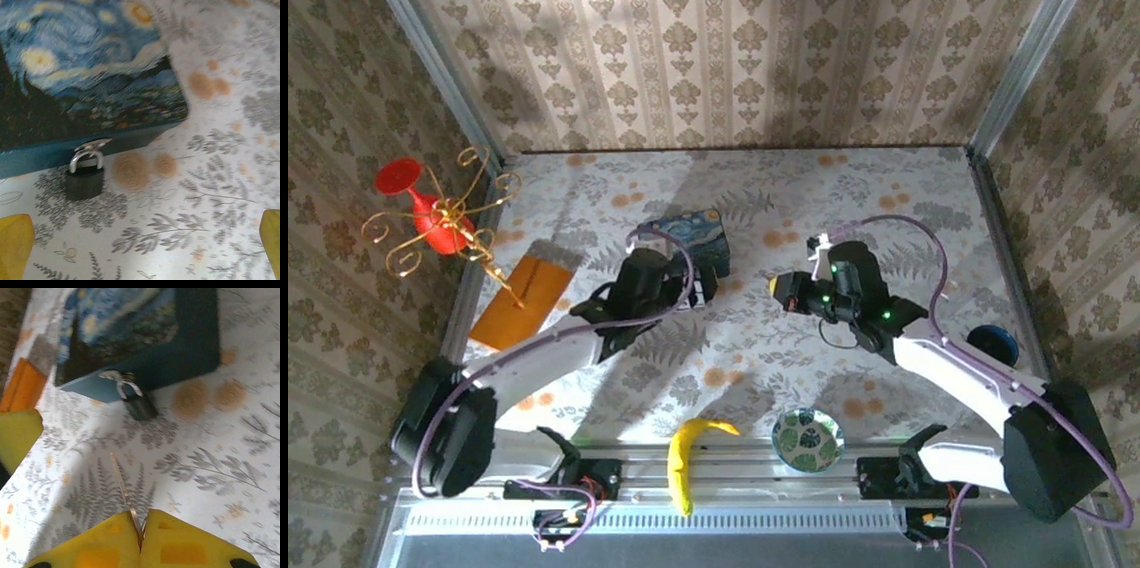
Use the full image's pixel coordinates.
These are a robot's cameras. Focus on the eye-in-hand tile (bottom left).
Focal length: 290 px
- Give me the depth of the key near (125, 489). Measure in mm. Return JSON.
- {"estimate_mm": 309}
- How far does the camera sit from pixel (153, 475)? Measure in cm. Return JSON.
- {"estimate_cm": 29.5}
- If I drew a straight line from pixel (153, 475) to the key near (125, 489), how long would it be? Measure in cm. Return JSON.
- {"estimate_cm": 3.7}
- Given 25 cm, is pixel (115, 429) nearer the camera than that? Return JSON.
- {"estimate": false}
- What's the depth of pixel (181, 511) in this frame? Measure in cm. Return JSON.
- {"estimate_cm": 26.4}
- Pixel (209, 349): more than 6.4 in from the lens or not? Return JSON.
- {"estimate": true}
